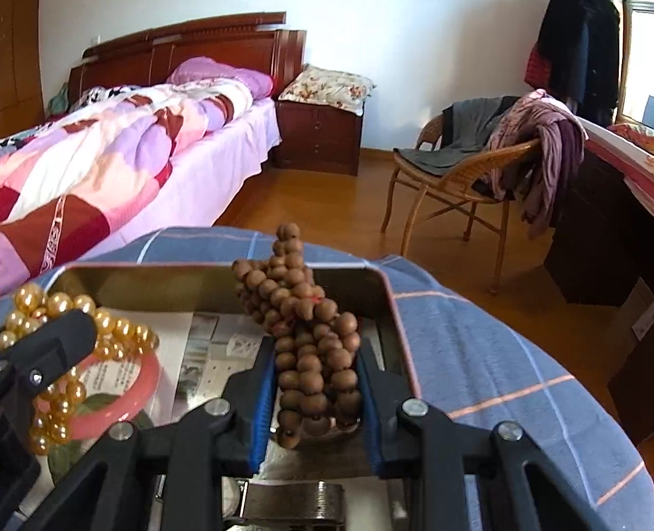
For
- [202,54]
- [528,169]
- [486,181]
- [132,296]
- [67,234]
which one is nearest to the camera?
[132,296]

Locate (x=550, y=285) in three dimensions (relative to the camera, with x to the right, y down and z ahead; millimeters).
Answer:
(1040, 90, 1225)

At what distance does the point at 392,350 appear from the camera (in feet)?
0.484

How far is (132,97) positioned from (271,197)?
926 mm

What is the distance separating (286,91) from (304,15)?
0.637m

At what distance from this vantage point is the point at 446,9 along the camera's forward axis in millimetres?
1536

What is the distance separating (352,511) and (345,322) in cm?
8.8

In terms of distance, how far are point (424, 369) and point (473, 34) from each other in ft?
7.836

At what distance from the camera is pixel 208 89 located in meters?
1.278

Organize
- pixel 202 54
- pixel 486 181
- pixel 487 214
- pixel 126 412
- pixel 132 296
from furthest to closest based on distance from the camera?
1. pixel 202 54
2. pixel 487 214
3. pixel 486 181
4. pixel 132 296
5. pixel 126 412

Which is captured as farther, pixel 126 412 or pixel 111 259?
pixel 111 259

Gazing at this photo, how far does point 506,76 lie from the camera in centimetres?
174.1

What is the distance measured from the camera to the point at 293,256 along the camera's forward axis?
127 millimetres

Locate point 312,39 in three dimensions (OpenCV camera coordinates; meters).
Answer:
(-0.079, -1.518, 1.772)

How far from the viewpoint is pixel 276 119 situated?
1786 millimetres

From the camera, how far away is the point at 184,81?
153.3 centimetres

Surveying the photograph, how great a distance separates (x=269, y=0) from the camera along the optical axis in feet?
5.273

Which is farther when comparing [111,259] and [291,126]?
[291,126]

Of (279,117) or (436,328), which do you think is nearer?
(436,328)

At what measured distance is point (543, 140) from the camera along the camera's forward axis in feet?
2.253

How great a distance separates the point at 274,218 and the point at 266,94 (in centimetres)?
80.4

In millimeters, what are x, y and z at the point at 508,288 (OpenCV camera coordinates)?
(765, 95, 1194)

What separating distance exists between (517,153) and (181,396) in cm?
92.4
